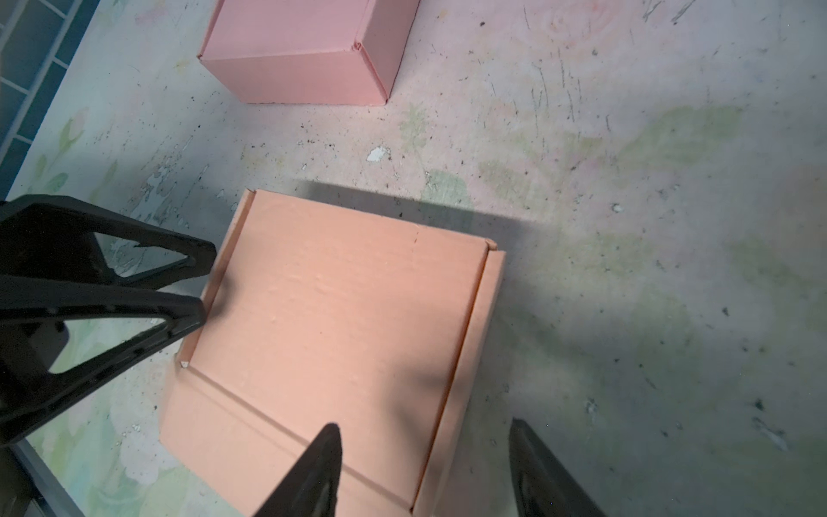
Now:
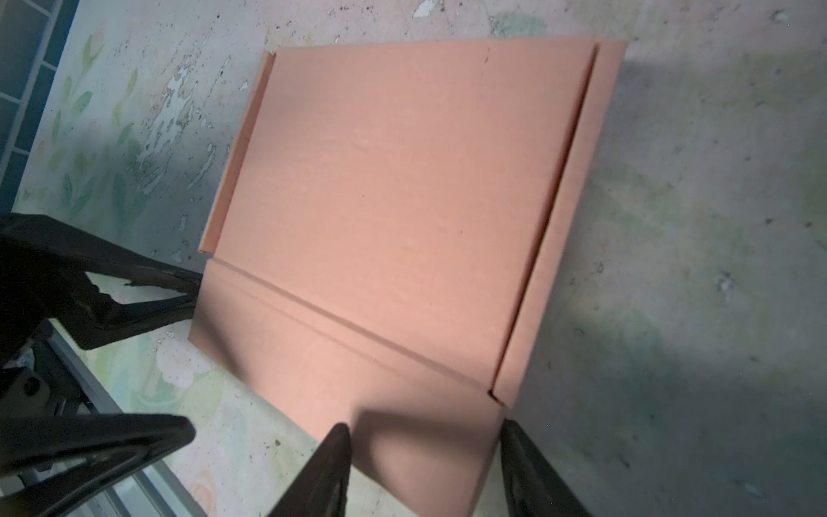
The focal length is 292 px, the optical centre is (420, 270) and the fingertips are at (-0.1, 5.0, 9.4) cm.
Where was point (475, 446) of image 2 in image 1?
out of view
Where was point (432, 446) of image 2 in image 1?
out of view
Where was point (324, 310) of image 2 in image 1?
[285, 428]
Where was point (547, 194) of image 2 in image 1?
[453, 355]
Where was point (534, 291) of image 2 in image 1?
[442, 432]
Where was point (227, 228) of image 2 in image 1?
[203, 341]
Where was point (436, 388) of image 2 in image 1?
[373, 505]
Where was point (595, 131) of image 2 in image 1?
[485, 313]
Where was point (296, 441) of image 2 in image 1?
out of view
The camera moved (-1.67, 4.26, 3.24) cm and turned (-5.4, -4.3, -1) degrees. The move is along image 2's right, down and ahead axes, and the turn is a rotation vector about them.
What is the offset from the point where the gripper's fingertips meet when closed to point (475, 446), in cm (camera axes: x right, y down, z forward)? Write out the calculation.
Same point in image 1: out of view, so can't triangulate
Depth by eye ≈ 8.3 cm
Right of the camera ≈ 1.6 cm
Down from the camera ≈ 4.7 cm
From the fingertips = (right, down, depth) - fingertips = (1.6, 4.7, 8.3) - (-0.1, 5.0, 9.4) = (1.7, -0.3, -1.1) cm
Is that point where the fingertips would close? yes
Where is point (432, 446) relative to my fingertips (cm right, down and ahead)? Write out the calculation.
Same point in image 1: out of view, so can't triangulate
Depth by eye ≈ 8.8 cm
Right of the camera ≈ 0.3 cm
Down from the camera ≈ 5.0 cm
From the fingertips = (right, down, depth) - fingertips = (0.3, 5.0, 8.8) - (-0.1, 5.0, 9.4) = (0.4, 0.0, -0.6) cm
Is that point where the fingertips would close? yes
